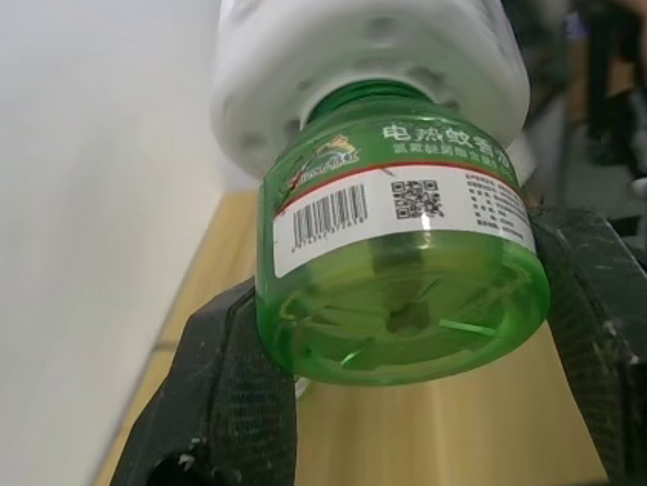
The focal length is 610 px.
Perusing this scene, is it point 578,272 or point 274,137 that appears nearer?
point 578,272

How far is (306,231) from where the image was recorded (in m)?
0.078

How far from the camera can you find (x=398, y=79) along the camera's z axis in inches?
3.80

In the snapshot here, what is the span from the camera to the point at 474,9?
9.8 cm

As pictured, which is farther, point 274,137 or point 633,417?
point 274,137

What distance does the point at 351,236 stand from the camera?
0.243ft

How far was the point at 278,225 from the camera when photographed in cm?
8.1

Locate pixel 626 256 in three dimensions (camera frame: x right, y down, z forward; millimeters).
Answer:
(37, 2, 73)

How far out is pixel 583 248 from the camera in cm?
7.4

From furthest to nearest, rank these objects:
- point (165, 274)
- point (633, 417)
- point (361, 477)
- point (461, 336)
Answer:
point (165, 274) > point (361, 477) > point (461, 336) > point (633, 417)

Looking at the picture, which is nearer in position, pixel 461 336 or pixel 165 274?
pixel 461 336

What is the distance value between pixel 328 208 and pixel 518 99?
55 mm

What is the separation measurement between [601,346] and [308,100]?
0.061 m

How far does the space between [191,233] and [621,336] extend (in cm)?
48.0

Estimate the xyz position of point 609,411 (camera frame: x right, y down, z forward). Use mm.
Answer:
(31, 18, 64)

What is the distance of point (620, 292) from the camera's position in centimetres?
6.5

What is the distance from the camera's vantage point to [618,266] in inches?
2.77

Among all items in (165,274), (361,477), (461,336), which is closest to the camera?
(461,336)

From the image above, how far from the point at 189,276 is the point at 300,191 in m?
0.405

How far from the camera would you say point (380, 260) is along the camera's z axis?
72mm

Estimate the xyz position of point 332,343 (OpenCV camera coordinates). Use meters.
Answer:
(0.001, 0.014, 0.084)

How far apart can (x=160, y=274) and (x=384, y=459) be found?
22.8cm
